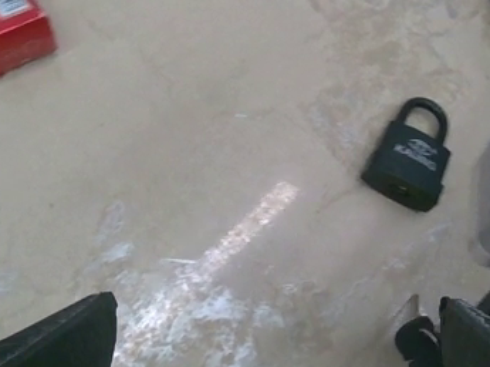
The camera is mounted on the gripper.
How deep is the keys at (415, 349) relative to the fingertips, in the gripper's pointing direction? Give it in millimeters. about 73 millimeters
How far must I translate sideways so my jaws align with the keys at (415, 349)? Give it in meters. right 0.071 meters
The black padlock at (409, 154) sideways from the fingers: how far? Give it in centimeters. right 8.3 centimeters
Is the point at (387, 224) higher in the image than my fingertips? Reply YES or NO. YES
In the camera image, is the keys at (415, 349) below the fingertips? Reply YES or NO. YES
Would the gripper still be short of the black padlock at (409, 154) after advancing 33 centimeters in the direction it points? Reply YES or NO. NO
